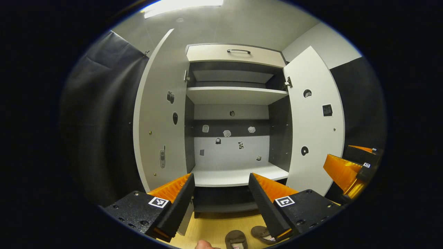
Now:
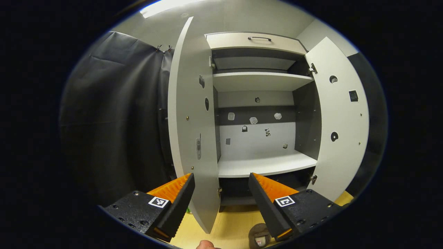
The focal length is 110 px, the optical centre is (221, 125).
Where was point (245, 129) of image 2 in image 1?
[219, 141]
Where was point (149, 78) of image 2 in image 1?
[133, 84]
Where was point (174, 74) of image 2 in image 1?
[141, 94]
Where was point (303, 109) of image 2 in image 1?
[277, 123]
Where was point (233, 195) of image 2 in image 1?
[206, 203]
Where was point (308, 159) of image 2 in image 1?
[281, 171]
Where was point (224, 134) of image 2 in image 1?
[198, 145]
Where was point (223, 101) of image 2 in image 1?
[199, 113]
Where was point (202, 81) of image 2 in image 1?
[171, 97]
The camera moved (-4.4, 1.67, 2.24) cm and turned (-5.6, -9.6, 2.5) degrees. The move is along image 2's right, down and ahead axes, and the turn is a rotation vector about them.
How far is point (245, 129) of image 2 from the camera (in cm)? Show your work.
Same point in image 1: (219, 141)
Lens distortion: small
With the camera's turn undone = (219, 141) rotated by (5.6, 9.6, -2.5) degrees = (238, 130)
Shift in x = 238 − 245 = -7 px, too small to triangulate
Depth ≈ 65.3 cm
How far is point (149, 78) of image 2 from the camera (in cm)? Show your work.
Same point in image 1: (133, 84)
Lens distortion: too large to triangulate
Depth ≈ 59.3 cm
